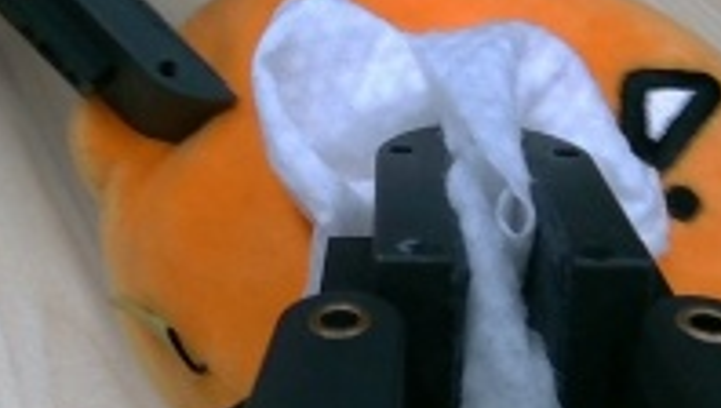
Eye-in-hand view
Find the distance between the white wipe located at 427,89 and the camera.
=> 0.106 metres
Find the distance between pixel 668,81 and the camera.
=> 0.117 metres
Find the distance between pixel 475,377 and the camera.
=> 0.084 metres
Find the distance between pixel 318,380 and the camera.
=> 0.063 metres
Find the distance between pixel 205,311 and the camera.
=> 0.112 metres
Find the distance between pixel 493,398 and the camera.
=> 0.083 metres
